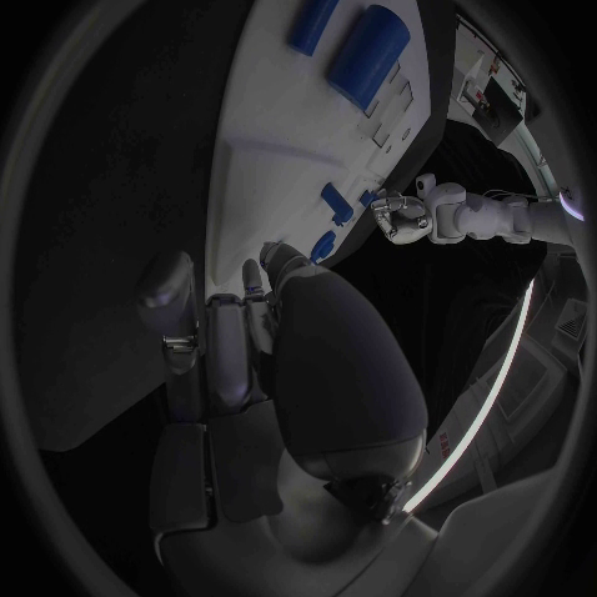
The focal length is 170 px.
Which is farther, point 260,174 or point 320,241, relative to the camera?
point 320,241

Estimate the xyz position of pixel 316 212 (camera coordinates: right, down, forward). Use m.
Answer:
(0.022, -0.080, 0.187)

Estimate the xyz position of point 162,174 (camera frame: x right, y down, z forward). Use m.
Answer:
(-0.074, -0.055, 0.064)

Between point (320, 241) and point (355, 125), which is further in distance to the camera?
point (320, 241)

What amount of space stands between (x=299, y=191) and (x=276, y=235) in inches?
1.60

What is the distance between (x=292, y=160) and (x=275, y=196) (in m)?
0.03

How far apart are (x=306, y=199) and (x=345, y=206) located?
3.9 centimetres

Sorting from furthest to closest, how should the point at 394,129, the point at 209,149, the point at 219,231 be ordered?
the point at 394,129 > the point at 219,231 > the point at 209,149

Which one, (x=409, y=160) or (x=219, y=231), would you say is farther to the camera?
(x=409, y=160)

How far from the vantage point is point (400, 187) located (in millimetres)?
486

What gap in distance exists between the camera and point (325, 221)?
0.24 meters

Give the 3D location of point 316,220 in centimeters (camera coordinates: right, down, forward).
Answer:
(2.4, -8.1, 20.9)

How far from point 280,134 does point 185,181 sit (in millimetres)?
66

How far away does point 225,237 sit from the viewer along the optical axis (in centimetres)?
10.6

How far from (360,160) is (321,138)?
10.0cm

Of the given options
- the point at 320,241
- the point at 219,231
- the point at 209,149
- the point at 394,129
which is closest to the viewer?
the point at 209,149

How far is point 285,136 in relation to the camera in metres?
0.10

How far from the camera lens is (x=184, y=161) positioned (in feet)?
0.23

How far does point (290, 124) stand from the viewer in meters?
0.09

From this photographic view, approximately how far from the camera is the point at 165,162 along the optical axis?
61mm

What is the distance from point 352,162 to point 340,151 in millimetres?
43

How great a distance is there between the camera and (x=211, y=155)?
0.258 feet

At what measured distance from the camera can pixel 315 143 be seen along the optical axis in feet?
0.39
